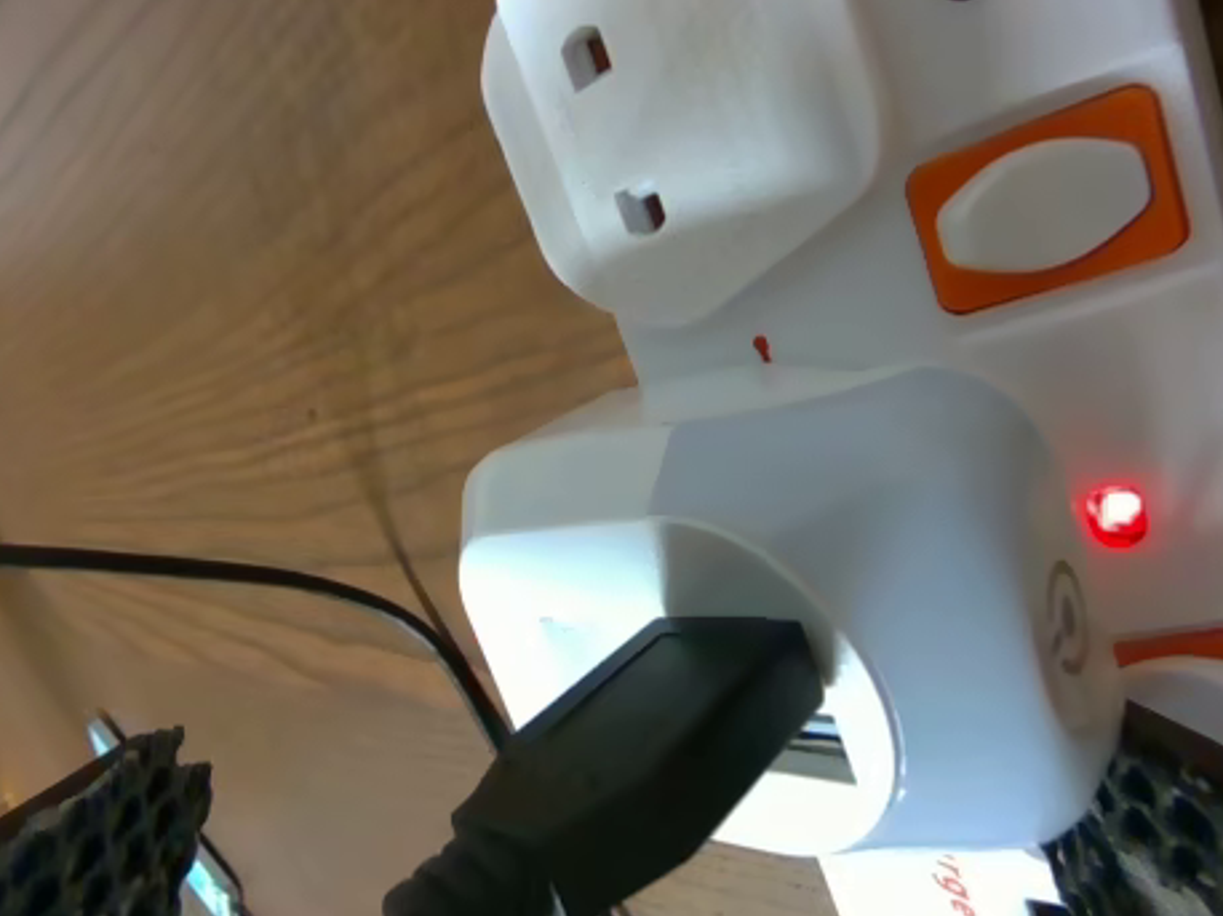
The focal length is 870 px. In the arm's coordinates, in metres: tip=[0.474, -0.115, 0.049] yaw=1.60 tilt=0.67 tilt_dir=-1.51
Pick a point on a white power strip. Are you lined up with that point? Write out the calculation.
White power strip: at (871, 180)
Spot straight below the gripper: (834, 542)
Offset right in the image: about 0.011 m
Offset up in the image: about 0.060 m
Image right, in the arm's axes = (cos(yaw), sin(yaw)) = (cos(1.60), sin(1.60)) = (-0.029, 1.000)
Image up, in the arm's axes = (-sin(yaw), cos(yaw)) = (-1.000, -0.029)
Move = offset right * image right + offset up * image up = 0.011 * (-0.029, 1.000) + 0.060 * (-1.000, -0.029) = (-0.060, 0.009) m
Goal = tip + move = (0.474, -0.115) + (-0.060, 0.009) = (0.414, -0.106) m
Distance to move = sqrt((-0.060)^2 + 0.009^2) = 0.061 m
Lined up (within 0.02 m)? 0.061 >= 0.02, so no
